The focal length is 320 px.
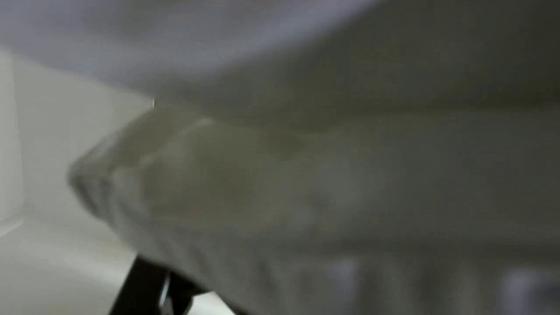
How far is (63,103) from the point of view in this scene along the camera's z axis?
31.18 inches

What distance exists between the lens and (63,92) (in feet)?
2.58

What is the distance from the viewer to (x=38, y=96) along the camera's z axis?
30.72 inches
